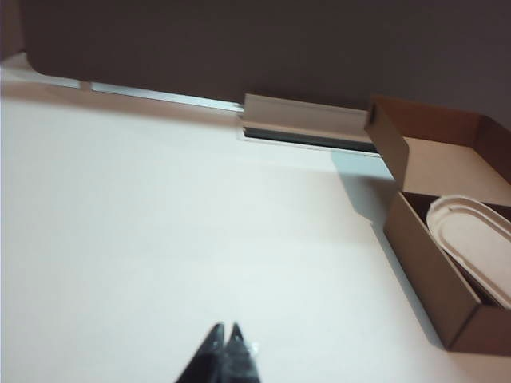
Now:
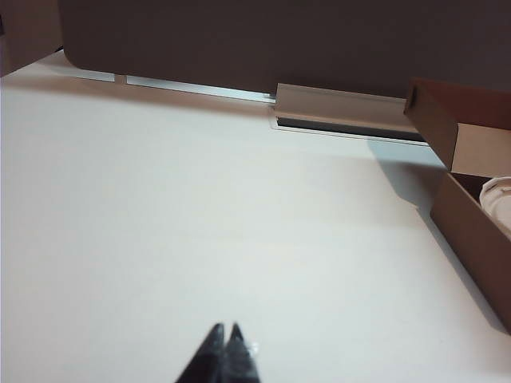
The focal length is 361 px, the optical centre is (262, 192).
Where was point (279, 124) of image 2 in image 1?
[245, 134]
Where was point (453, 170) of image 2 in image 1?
[404, 189]
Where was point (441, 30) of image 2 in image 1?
[401, 47]
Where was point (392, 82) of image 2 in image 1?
[355, 95]
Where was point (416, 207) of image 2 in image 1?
[371, 222]
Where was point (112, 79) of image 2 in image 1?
[77, 85]
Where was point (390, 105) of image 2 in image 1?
[352, 117]
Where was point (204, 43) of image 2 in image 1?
[172, 52]
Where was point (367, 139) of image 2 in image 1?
[330, 151]
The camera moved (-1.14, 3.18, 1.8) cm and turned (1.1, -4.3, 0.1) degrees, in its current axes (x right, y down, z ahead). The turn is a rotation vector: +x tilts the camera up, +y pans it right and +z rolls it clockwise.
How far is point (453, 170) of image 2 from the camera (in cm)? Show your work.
In image 1: (404, 189)
Lens distortion: small
With the camera's turn undone = (404, 189) rotated by (-1.1, 4.3, -0.1) degrees = (436, 196)
Shift in y = 196 - 170 = 26 px
Pixels from centre = 196 - 192 = 4 px
Depth = (focal length × move down - pixels from centre × move ahead) / shift = (361 × 3.18 - 4 × 1.8) / 26 = (1147.98 - 7.2) / 26 = 1140.78 / 26 = 43.9 cm
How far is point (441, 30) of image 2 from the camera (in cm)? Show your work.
In image 1: (401, 47)
Lens distortion: small
With the camera's turn undone = (401, 47) rotated by (-1.1, 4.3, -0.1) degrees = (432, 50)
Shift in y = 50 - 30 = 20 px
Pixels from centre = 50 - 192 = -142 px
Depth = (focal length × move down - pixels from centre × move ahead) / shift = (361 × 3.18 - (-142) × 1.8) / 20 = (1147.98 - (-255.6)) / 20 = 1403.58 / 20 = 70.2 cm
